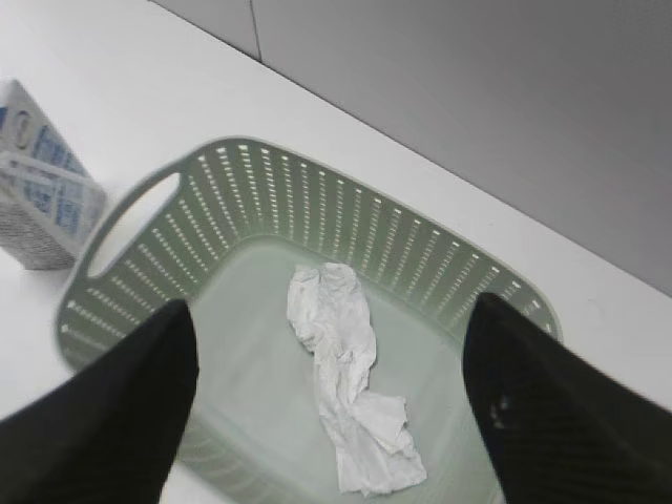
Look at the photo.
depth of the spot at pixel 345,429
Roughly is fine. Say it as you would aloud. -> Eleven inches
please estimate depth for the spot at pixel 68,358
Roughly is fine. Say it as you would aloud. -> Nine inches
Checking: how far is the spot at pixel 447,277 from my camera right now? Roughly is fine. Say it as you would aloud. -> Eleven inches
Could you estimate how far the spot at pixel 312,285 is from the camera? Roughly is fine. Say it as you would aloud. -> Twelve inches
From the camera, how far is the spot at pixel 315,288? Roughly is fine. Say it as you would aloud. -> Twelve inches
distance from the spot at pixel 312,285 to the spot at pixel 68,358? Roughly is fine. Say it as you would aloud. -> Five inches
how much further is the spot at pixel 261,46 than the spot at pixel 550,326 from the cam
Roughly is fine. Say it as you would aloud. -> Seven inches
